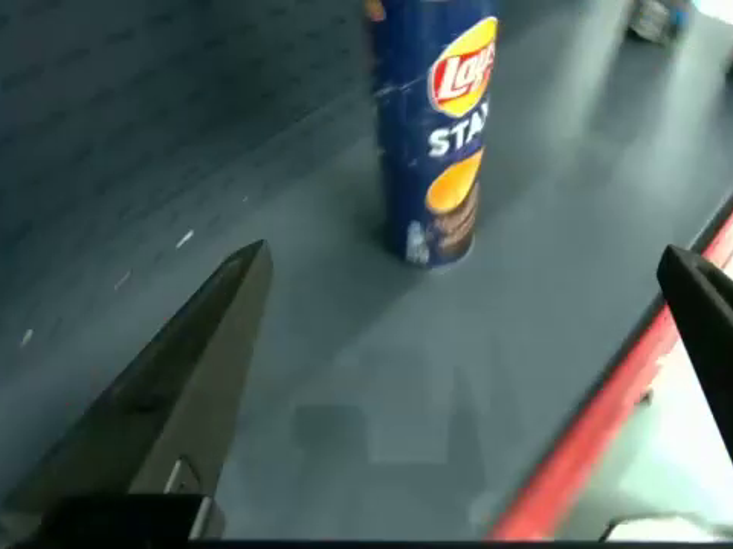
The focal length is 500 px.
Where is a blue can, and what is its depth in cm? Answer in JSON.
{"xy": [434, 35], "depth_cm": 23.0}
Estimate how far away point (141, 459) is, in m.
0.069
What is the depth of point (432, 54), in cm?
23.6
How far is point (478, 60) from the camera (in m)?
0.250
